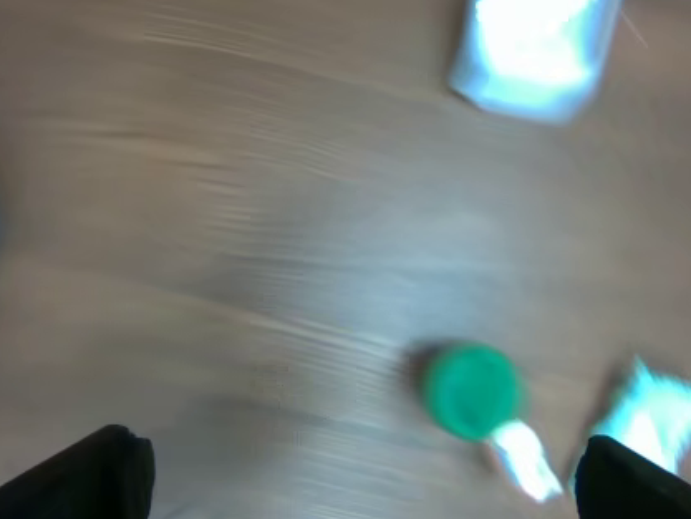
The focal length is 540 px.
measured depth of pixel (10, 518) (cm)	6.3
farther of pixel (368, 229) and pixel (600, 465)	pixel (368, 229)
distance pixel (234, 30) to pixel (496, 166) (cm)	25.6
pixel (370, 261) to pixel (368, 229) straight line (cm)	2.7
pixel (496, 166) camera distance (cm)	47.2
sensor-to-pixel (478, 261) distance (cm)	46.2
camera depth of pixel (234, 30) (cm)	46.9
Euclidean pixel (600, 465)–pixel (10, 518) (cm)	8.4
